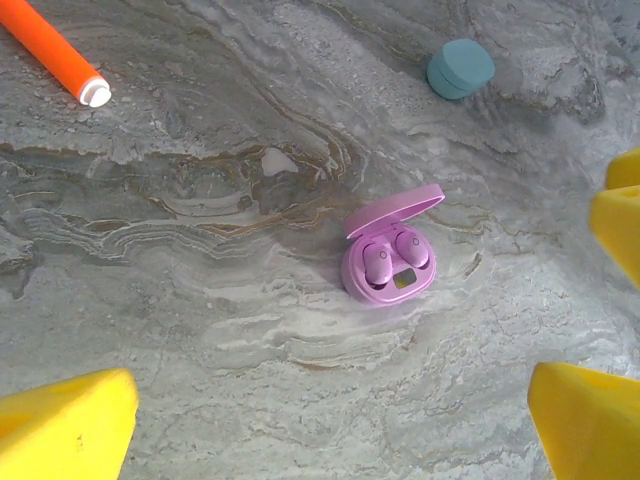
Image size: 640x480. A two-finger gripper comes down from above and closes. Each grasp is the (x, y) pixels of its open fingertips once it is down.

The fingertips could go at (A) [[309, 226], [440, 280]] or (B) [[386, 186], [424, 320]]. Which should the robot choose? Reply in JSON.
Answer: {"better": "B", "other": "slips"}

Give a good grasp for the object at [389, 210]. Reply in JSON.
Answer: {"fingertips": [[365, 173], [419, 308]]}

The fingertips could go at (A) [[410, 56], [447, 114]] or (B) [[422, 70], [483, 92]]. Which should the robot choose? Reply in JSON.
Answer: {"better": "B", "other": "slips"}

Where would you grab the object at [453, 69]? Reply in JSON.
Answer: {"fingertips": [[433, 45], [472, 109]]}

